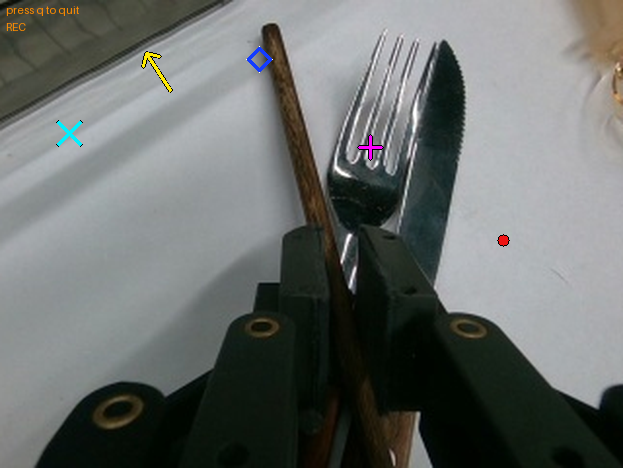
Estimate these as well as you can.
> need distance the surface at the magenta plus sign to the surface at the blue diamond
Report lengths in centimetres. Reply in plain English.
The surface at the magenta plus sign and the surface at the blue diamond sit about 5.1 cm from each other.
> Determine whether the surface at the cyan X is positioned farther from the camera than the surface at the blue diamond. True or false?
False.
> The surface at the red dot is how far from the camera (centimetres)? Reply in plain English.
The surface at the red dot has a depth from the camera of 13.3 cm.
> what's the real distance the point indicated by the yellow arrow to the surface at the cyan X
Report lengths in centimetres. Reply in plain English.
As the crow flies, the point indicated by the yellow arrow to the surface at the cyan X is 3.8 cm.
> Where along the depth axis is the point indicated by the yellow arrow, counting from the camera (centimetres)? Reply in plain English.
Measured from the camera, the point indicated by the yellow arrow is 14.0 cm away.
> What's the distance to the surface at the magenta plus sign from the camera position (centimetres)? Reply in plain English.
The surface at the magenta plus sign sits 13.6 cm from the camera.
